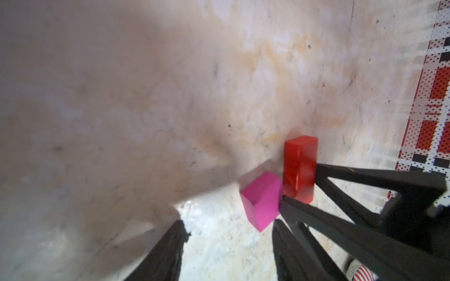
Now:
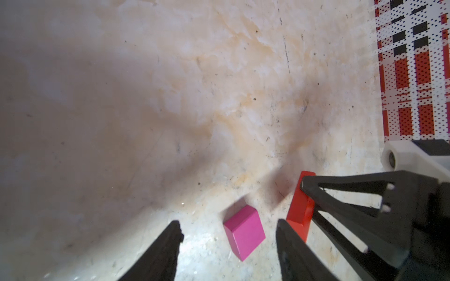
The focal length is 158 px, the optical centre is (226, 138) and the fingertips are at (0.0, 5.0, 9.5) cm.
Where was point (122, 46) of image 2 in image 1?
out of view
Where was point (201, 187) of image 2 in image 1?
[231, 131]
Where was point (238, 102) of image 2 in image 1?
[292, 42]
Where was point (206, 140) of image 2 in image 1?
[248, 74]
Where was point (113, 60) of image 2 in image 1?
out of view
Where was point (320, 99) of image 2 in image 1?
[366, 78]
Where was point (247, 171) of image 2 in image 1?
[280, 130]
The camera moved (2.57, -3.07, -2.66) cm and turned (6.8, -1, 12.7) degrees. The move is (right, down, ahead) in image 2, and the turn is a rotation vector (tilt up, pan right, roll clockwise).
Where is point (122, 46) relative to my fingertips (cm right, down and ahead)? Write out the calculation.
In image 1: out of view, so can't triangulate
Depth by eye: about 10.3 cm
Right of the camera: about -6.8 cm
Down from the camera: about -5.6 cm
Offset = (right, down, depth) - fingertips = (-6.8, -5.6, 10.3) - (0.0, 5.0, 9.5) = (-6.8, -10.6, 0.8) cm
Between the fingers? no
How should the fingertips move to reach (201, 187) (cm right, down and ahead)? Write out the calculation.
In image 1: (231, 131)
Lens distortion: small, but non-square pixels can throw off triangulation
Depth by eye: about 13.1 cm
Right of the camera: about -2.0 cm
Down from the camera: about 3.8 cm
Offset = (right, down, depth) - fingertips = (-2.0, 3.8, 13.1) - (0.0, 5.0, 9.5) = (-2.0, -1.2, 3.6) cm
Between the fingers? no
